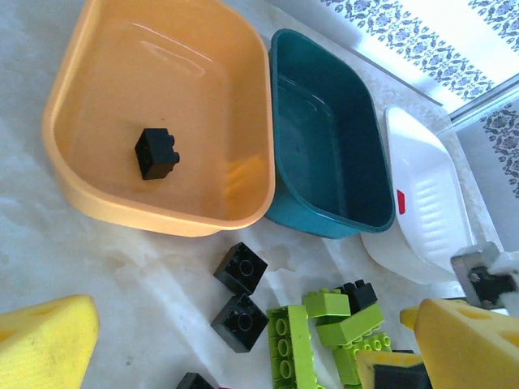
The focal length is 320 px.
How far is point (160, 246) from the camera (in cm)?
25.5
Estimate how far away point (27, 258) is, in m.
0.20
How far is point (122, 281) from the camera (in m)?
0.23
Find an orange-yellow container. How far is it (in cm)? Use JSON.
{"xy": [177, 65], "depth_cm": 33.8}
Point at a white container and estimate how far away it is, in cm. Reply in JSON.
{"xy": [430, 230], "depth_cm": 47.3}
